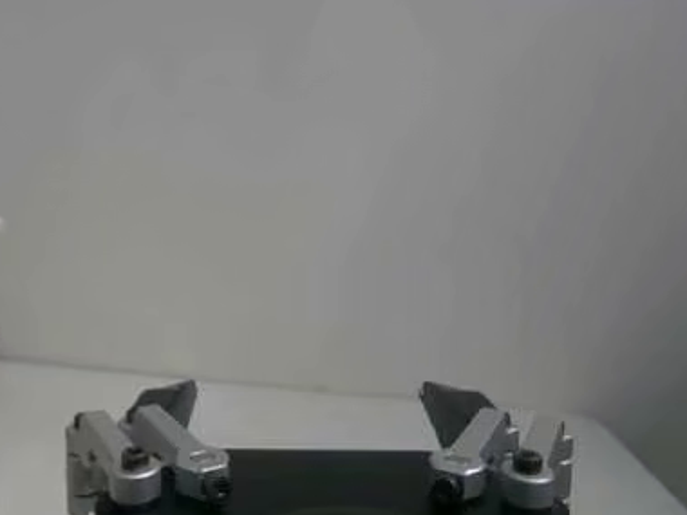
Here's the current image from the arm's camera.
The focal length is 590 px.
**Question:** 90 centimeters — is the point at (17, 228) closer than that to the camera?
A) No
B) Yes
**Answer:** B

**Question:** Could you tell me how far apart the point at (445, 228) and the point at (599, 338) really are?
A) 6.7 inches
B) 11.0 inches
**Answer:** A

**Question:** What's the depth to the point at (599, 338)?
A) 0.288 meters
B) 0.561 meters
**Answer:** B

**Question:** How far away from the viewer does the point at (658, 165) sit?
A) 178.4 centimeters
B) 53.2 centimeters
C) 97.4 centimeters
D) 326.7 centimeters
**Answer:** B

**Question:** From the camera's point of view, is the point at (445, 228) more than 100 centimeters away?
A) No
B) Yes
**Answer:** A

